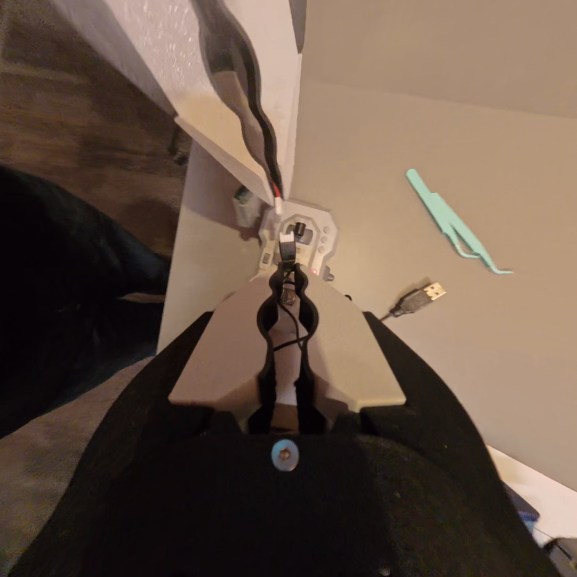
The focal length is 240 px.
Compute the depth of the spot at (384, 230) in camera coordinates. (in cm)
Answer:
22.3 centimetres
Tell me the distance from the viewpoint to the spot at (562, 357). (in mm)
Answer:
217 millimetres
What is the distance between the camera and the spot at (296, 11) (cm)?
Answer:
9.4 centimetres
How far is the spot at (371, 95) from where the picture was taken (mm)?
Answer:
224 millimetres
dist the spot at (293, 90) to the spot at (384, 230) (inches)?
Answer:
5.8 inches
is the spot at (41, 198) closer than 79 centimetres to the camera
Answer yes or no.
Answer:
yes
